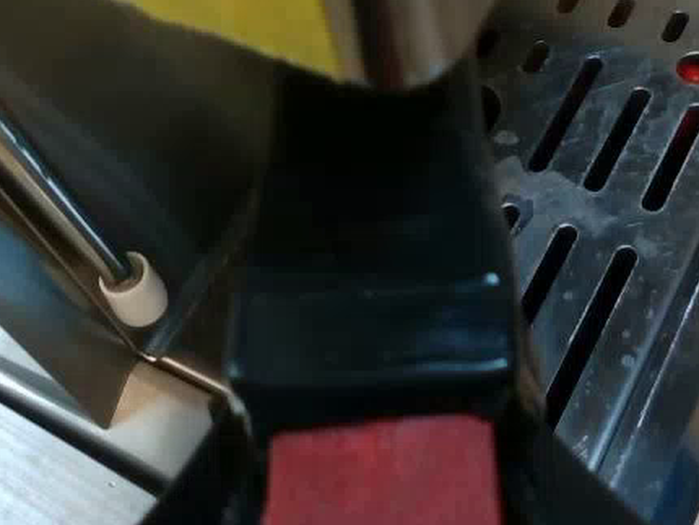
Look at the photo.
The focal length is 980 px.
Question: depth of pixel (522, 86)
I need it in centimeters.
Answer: ~28.1 cm

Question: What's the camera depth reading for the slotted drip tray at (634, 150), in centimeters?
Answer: ~26.4 cm

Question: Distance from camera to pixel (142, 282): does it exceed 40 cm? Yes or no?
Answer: no

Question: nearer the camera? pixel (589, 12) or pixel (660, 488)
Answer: pixel (660, 488)

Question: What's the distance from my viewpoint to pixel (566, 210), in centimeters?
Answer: ~25.8 cm

